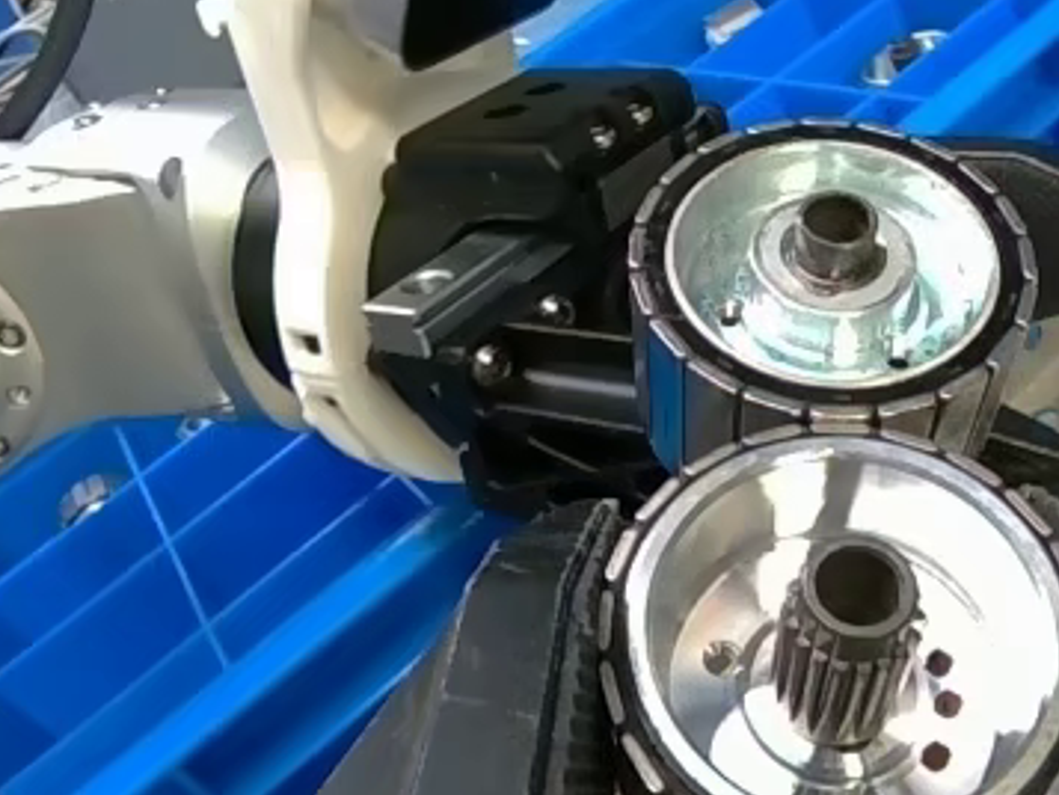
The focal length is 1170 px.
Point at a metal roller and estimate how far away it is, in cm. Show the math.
Pixel: (832, 274)
Edge pixels: (634, 300), (1033, 279)
Size in the image = sqrt((1033 - 634)^2 + (300 - 279)^2) = 400 px
Real size ≈ 3.9 cm
Depth = focal length * real size / size in the image = 1170 * 3.9 / 400 = 11.4 cm
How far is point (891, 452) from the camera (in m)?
0.10
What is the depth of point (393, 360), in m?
0.17
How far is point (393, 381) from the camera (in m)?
0.17
